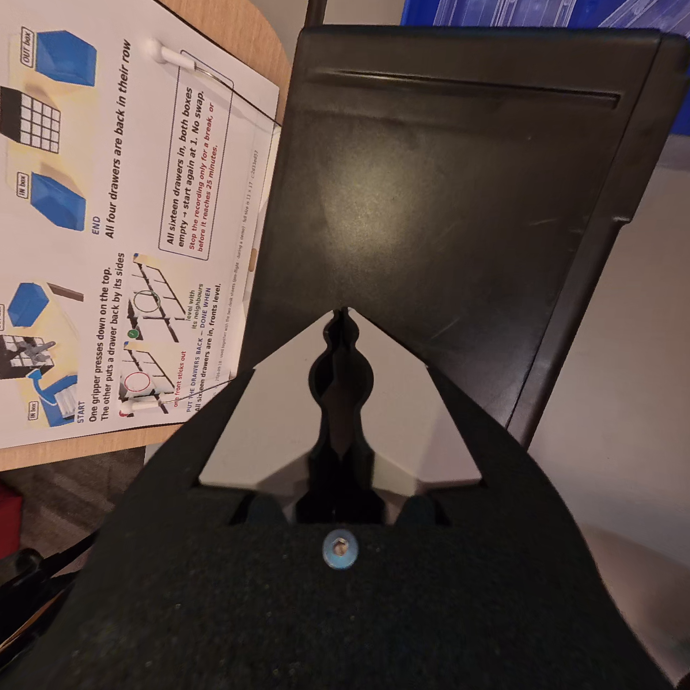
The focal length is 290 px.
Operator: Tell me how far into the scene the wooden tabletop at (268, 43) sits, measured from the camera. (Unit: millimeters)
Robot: about 220 millimeters
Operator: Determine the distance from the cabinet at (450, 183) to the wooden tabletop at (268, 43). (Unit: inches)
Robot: about 8.1 inches
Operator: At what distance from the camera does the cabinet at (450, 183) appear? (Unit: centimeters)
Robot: about 13.2 centimeters
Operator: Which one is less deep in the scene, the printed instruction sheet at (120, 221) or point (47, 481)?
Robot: the printed instruction sheet at (120, 221)
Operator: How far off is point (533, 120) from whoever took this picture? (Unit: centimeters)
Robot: about 12.0 centimeters
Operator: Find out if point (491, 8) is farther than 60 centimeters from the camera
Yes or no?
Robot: no
